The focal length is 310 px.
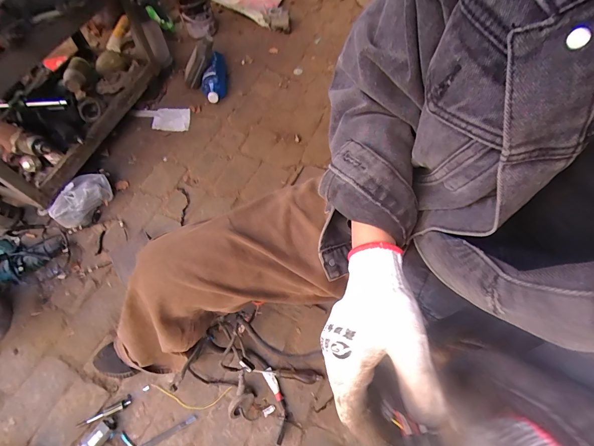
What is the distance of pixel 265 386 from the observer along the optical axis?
762 millimetres

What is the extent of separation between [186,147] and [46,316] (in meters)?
0.693

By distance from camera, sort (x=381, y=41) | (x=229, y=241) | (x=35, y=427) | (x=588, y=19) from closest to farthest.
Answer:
(x=588, y=19) < (x=381, y=41) < (x=229, y=241) < (x=35, y=427)

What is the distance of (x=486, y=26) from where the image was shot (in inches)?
6.99

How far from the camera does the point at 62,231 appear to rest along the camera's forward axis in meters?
0.917

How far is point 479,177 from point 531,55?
0.094 metres

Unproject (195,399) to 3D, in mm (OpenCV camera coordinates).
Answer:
(-251, 435, 753)

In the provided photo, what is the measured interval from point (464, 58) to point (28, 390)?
3.524 feet

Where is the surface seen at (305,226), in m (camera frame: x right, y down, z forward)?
(0.013, 0.006, 0.454)

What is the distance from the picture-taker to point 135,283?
45.2cm

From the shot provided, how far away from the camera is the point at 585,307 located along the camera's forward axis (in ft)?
0.477

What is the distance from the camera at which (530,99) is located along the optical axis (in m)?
0.168

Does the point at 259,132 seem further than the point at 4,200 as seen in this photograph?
Yes

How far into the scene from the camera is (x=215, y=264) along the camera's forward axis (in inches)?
16.79

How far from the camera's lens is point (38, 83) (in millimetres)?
952

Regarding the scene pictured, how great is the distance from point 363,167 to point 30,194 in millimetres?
929

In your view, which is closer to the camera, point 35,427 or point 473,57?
point 473,57

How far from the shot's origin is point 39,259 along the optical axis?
2.803 ft

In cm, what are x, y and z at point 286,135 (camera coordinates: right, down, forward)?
(-4.0, -33.8, 118.5)

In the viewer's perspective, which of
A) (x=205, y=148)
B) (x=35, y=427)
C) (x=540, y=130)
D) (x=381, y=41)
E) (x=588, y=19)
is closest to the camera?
(x=588, y=19)

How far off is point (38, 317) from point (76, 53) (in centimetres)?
89.4

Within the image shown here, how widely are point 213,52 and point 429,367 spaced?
1.358 m
